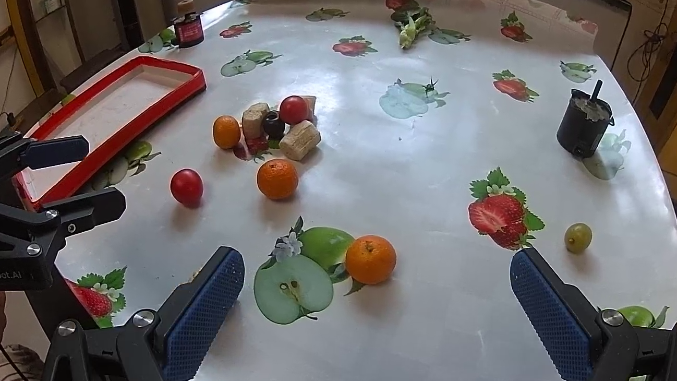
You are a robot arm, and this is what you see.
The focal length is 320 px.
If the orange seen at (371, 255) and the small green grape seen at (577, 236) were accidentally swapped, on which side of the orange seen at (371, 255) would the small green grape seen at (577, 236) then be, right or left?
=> left
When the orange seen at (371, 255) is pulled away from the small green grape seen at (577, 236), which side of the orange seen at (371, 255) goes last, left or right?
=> right
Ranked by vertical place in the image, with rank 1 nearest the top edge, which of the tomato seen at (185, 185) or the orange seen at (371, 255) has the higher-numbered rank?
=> the orange
